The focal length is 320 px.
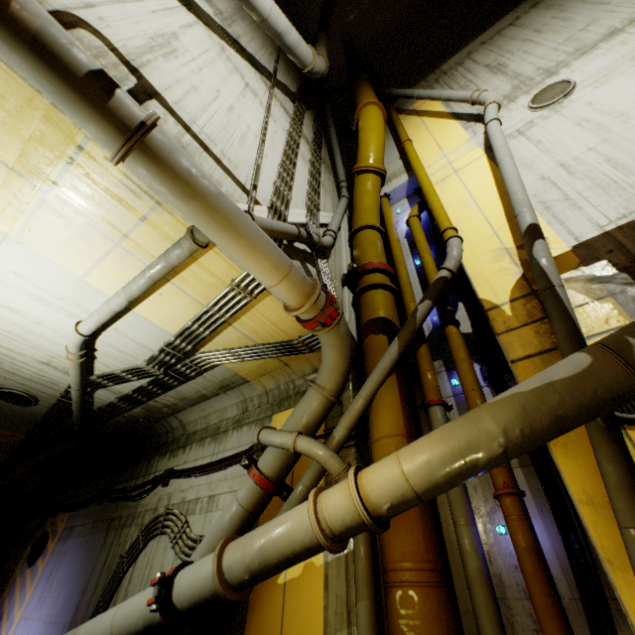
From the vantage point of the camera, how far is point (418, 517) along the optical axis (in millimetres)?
3639

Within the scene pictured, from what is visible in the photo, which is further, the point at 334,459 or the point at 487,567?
the point at 334,459

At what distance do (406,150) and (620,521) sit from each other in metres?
8.52

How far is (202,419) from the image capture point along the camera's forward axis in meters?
7.76

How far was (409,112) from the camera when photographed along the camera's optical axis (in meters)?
10.8

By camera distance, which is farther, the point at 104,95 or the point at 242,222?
the point at 242,222

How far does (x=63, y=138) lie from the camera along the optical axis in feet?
11.0

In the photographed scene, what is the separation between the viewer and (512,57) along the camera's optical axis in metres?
8.62

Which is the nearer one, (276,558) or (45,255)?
(276,558)

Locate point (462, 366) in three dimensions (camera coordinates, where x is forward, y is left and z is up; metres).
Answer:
(4.55, -2.09, -0.70)

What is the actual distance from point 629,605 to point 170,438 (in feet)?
28.3

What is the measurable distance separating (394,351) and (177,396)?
17.2ft

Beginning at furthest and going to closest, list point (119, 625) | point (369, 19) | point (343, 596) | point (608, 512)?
1. point (369, 19)
2. point (119, 625)
3. point (343, 596)
4. point (608, 512)

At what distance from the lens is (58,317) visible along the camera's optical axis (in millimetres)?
5434

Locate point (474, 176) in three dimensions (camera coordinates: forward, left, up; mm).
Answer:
(6750, -3343, 3006)

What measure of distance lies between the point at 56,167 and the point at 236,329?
10.4 feet

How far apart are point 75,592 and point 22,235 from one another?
7.89 metres

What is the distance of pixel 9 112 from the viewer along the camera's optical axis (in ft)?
10.5

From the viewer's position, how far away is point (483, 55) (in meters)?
9.77

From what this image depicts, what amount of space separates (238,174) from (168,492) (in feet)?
22.4

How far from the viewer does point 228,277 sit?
4703 mm

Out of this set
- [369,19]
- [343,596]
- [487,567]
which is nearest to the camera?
[487,567]

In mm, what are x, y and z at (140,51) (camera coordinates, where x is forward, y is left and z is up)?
(4309, 2403, 3615)
